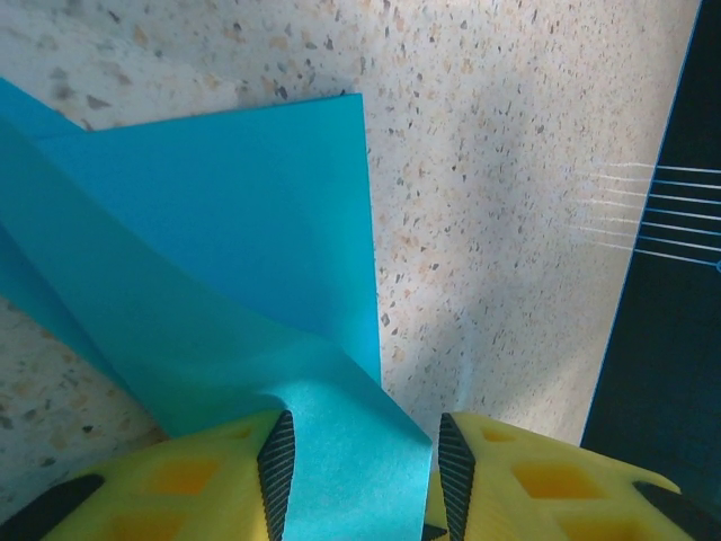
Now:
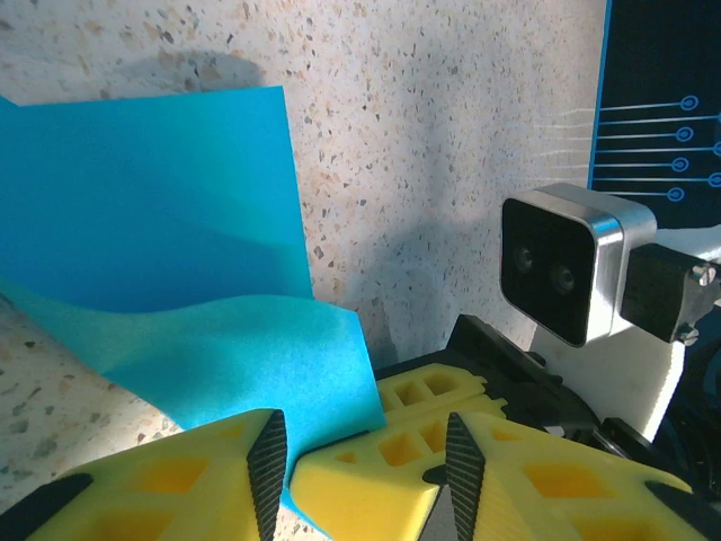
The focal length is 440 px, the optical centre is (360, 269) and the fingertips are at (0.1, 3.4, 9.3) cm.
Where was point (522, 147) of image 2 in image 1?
[585, 206]
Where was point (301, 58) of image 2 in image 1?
[405, 115]
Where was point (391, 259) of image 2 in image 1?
[450, 325]
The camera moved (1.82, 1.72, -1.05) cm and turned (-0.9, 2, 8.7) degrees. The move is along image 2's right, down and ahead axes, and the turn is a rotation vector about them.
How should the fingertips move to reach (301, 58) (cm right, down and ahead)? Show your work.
Same point in image 1: (405, 115)
Lens distortion: small
Corrected for the turn = (405, 115) rotated by (0.9, -2, -8.7) degrees = (365, 104)
Shift in x = 365 - 301 = 64 px
Pixels from centre = 365 - 360 = 5 px
Depth = (focal length * move right - pixels from centre * move ahead) / shift = (440 * 1.82 - 5 * (-1.05)) / 64 = (800.8 - (-5.25)) / 64 = 806.05 / 64 = 12.6 cm
Right of the camera = (x - centre x) * depth / focal length = (301 - 360) * 12.6 / 440 = -1.7 cm
Down from the camera = (y - centre y) * depth / focal length = (58 - 269) * 12.6 / 440 = -6.0 cm
From the fingertips = (right, down, depth) - fingertips = (-1.7, -6.0, 12.6) - (0.1, 3.4, 9.3) = (-1.8, -9.4, 3.3) cm
Between the fingers? no
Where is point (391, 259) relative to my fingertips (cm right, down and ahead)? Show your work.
Same point in image 1: (450, 325)
Lens distortion: small
Corrected for the turn = (450, 325) rotated by (0.9, -2, -8.7) degrees = (441, 305)
Shift in x = 441 - 391 = 50 px
Pixels from centre = 441 - 360 = 81 px
Depth = (focal length * move right - pixels from centre * move ahead) / shift = (440 * 1.82 - 81 * (-1.05)) / 50 = (800.8 - (-85.05)) / 50 = 885.85 / 50 = 17.7 cm
Right of the camera = (x - centre x) * depth / focal length = (391 - 360) * 17.7 / 440 = 1.2 cm
Down from the camera = (y - centre y) * depth / focal length = (259 - 269) * 17.7 / 440 = -0.4 cm
From the fingertips = (right, down, depth) - fingertips = (1.2, -0.4, 17.7) - (0.1, 3.4, 9.3) = (1.1, -3.8, 8.4) cm
Between the fingers? no
